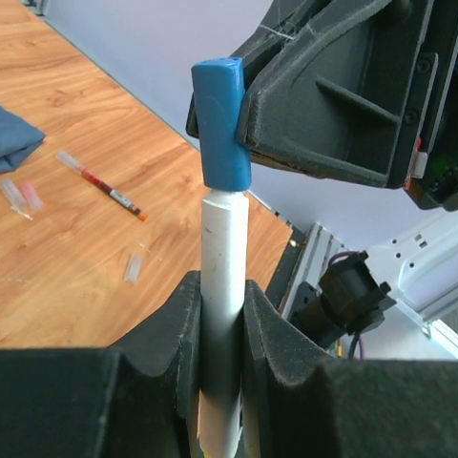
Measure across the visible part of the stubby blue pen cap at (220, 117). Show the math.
Actual span ≈ 3.0 cm
Opposite edges: (216, 59), (227, 190)
Apparent span = √((227 - 216)² + (190 - 59)²) = 131 px
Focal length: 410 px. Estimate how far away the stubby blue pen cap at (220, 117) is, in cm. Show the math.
Distance = focal length · actual span / apparent span = 410 · 3.0 / 131 = 9.4 cm
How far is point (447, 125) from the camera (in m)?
0.249
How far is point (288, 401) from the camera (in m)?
0.047
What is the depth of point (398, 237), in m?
0.499
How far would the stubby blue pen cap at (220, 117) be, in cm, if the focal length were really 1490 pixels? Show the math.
Distance = focal length · actual span / apparent span = 1490 · 3.0 / 131 = 34.1 cm
